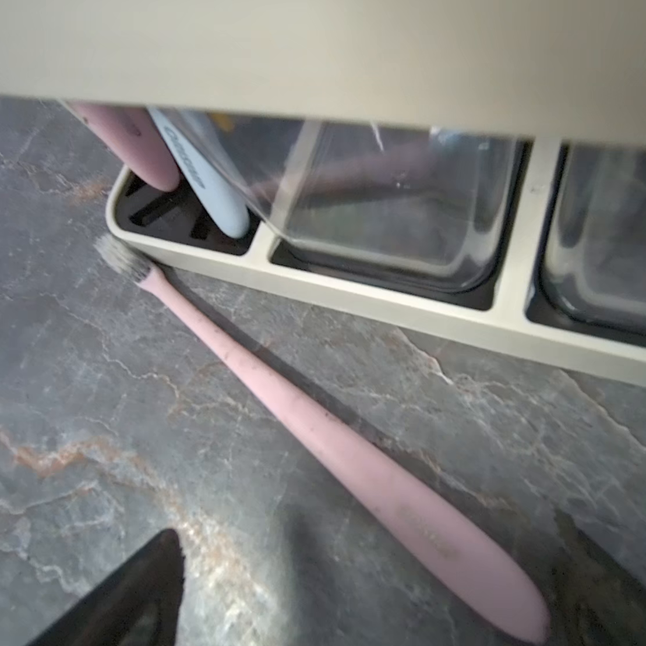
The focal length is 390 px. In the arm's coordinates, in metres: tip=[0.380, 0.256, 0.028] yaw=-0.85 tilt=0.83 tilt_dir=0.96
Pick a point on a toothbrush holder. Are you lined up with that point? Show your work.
Toothbrush holder: pixel (409, 299)
Going straight down, the gripper lands at: (381, 547)
Gap right in the picture ≈ 0.013 m
Gap up in the picture ≈ 0.059 m
Picture right, in the arm's axes = (cos(yaw), sin(yaw)) = (cos(-0.85), sin(-0.85)) = (0.660, -0.751)
Picture up, in the arm's axes = (-sin(yaw), cos(yaw)) = (0.751, 0.660)
Move = gap right × picture right + gap up × picture up = 0.013 × (0.660, -0.751) + 0.059 × (0.751, 0.660) = (0.053, 0.029) m
Goal = tip + move = (0.380, 0.256) + (0.053, 0.029) = (0.433, 0.285) m
Length of the move = √(0.053² + 0.029²) = 0.060 m
Lined up (within 0.02 m)? 0.060 ≥ 0.02, so no
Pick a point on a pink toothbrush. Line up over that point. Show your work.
Pink toothbrush: pixel (317, 429)
Going straight down, the gripper lands at: (381, 547)
Gap right in the picture ≈ -0.018 m
Gap up in the picture ≈ 0.030 m
Picture right, in the arm's axes = (cos(yaw), sin(yaw)) = (cos(-0.85), sin(-0.85)) = (0.660, -0.751)
Picture up, in the arm's axes = (-sin(yaw), cos(yaw)) = (0.751, 0.660)
Move = gap right × picture right + gap up × picture up = -0.018 × (0.660, -0.751) + 0.030 × (0.751, 0.660) = (0.011, 0.033) m
Goal = tip + move = (0.380, 0.256) + (0.011, 0.033) = (0.391, 0.289) m
Length of the move = √(0.011² + 0.033²) = 0.035 m
Already lined up (within 0.02 m)? 0.035 ≥ 0.02, so no
